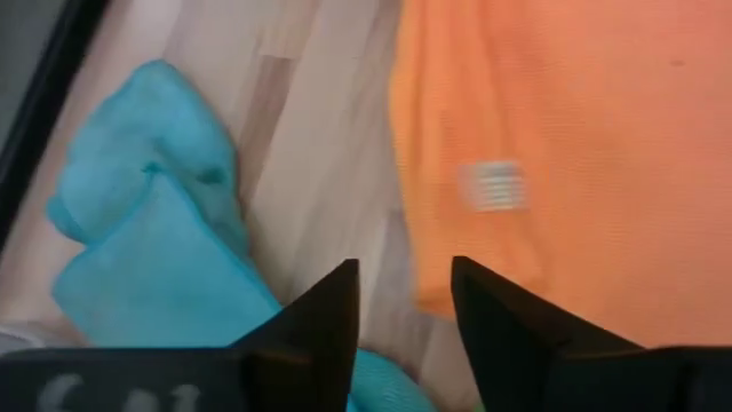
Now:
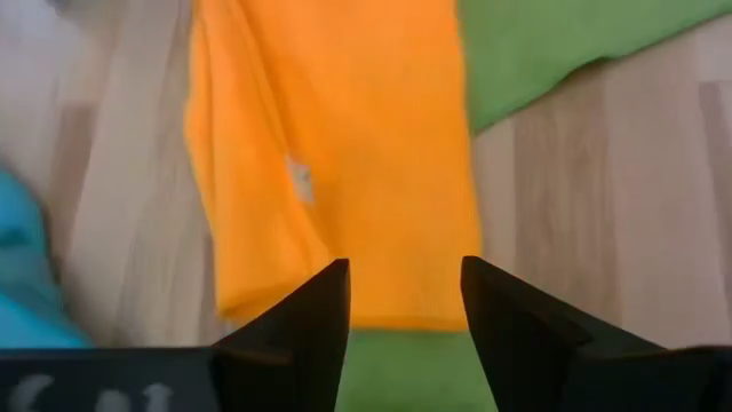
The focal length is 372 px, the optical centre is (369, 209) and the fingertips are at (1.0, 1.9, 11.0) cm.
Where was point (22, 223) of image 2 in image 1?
[220, 162]
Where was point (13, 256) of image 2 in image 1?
[214, 193]
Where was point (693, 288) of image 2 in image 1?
out of view
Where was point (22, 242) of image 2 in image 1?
[220, 179]
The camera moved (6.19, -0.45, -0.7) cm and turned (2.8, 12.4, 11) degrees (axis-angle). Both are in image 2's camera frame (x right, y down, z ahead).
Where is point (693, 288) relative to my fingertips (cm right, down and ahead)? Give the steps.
In image 1: out of view, so can't triangulate
Estimated depth ≈ 16.7 cm
Right of the camera ≈ 14.8 cm
Down from the camera ≈ 3.6 cm
Offset = (right, down, depth) - fingertips = (14.8, 3.6, 16.7) - (1.0, 1.9, 11.0) = (13.8, 1.7, 5.7) cm
If I closed now, would that point be between the fingertips? no
